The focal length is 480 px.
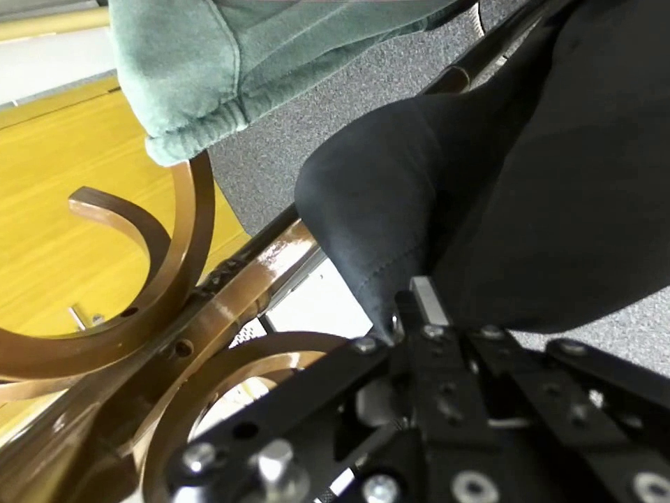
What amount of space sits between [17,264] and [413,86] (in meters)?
1.719

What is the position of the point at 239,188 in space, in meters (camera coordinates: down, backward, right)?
(-0.340, -2.577, -0.517)

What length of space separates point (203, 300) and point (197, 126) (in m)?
0.098

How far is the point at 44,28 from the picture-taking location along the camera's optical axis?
6.933 feet

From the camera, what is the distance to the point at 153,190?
2.442m

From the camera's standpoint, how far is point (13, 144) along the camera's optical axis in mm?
2035

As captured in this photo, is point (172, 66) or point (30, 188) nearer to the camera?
point (172, 66)

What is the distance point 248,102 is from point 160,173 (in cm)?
238.0

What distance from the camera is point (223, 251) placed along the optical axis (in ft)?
8.626

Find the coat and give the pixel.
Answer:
(571,195)

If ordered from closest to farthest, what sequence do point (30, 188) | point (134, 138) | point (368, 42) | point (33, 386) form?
point (33, 386)
point (368, 42)
point (30, 188)
point (134, 138)

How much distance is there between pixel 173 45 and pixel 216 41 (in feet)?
0.075

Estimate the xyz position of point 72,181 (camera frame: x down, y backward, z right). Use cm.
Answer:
(-31.7, -217.1, -118.3)

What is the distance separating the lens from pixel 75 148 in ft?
7.244

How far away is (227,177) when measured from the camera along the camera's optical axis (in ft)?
8.464

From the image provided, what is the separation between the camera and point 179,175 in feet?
0.921

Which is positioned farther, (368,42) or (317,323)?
(317,323)

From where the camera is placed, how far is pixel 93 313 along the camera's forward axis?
2.117m
